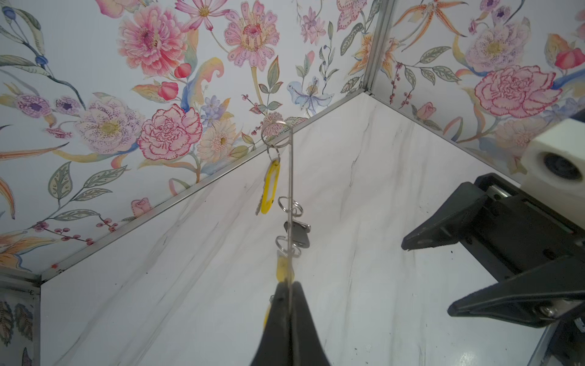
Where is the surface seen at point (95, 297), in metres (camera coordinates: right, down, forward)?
(-0.433, 0.249, 0.457)

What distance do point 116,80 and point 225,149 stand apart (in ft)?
0.988

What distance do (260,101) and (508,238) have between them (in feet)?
1.967

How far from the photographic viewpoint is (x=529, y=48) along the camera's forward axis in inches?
19.29

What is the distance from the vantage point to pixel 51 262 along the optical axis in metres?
0.516

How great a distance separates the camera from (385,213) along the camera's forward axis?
53.4 cm

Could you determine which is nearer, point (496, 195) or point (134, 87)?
point (496, 195)

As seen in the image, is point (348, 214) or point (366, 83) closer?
point (348, 214)

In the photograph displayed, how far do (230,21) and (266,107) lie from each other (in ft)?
0.781

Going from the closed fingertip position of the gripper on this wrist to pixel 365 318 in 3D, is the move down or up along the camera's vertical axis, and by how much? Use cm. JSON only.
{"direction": "down", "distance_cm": 21.1}

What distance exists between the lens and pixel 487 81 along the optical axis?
57.8cm

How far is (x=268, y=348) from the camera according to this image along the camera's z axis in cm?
6.1

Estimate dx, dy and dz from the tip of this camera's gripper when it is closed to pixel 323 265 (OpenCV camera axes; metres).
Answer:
(0.078, 0.135, 0.375)

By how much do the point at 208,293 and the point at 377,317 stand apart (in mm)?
355

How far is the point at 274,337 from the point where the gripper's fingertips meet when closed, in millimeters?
30

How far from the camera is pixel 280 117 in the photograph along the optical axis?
28.36 inches

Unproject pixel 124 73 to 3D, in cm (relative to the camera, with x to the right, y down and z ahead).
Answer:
(-31.8, -18.8, 39.5)

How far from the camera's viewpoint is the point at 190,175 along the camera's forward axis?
62.4 cm

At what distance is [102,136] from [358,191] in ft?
2.024

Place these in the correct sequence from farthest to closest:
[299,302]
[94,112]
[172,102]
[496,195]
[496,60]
1. [496,60]
2. [172,102]
3. [94,112]
4. [496,195]
5. [299,302]

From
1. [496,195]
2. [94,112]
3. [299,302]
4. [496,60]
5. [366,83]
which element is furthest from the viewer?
[366,83]

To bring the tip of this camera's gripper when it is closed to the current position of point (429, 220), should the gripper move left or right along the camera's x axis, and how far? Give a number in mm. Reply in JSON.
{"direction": "right", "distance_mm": 128}

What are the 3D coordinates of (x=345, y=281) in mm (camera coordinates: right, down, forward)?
(123, 210, 448)

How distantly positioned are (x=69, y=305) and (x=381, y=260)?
0.698m

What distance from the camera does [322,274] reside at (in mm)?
458

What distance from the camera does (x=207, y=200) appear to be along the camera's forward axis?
58.4cm
